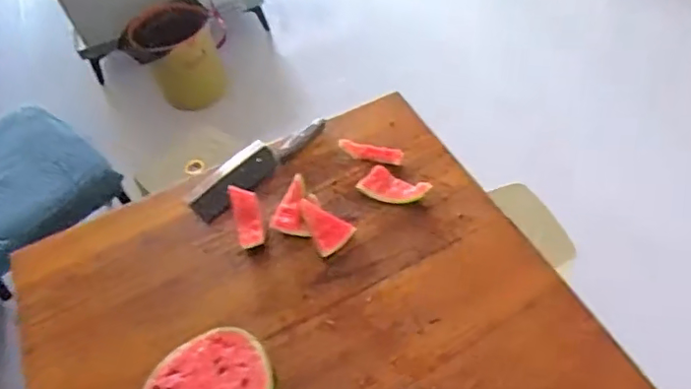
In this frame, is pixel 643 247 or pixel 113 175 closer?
pixel 113 175

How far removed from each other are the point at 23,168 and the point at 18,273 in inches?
13.85

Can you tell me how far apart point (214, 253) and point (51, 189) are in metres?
0.48

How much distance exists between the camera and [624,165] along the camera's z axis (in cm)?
245.0

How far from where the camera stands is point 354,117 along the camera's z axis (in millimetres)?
1073

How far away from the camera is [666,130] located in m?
2.20

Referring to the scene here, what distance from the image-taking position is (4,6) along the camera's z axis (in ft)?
8.20

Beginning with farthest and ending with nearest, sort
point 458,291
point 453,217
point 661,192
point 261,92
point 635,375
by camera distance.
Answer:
point 661,192 → point 261,92 → point 453,217 → point 458,291 → point 635,375

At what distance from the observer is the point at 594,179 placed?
263.4 cm

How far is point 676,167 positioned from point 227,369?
6.958 feet

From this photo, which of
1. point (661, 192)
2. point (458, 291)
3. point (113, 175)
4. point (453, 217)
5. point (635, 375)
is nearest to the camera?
point (635, 375)

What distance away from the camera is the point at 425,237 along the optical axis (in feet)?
2.93

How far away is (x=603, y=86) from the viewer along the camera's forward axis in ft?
8.01

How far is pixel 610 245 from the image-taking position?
254.8 centimetres

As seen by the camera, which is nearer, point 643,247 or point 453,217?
point 453,217

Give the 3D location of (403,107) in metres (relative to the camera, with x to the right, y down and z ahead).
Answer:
(0.110, -0.164, 1.063)

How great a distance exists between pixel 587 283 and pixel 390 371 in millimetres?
2198

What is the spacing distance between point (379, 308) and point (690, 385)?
1.94 m

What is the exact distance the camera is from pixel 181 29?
171.8 cm

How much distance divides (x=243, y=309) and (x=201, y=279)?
10.1cm

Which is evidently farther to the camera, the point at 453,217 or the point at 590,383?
the point at 453,217

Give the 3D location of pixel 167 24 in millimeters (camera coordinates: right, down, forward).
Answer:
(-538, -519, 1758)

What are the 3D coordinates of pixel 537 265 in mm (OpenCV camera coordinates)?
(288, 106, 821)
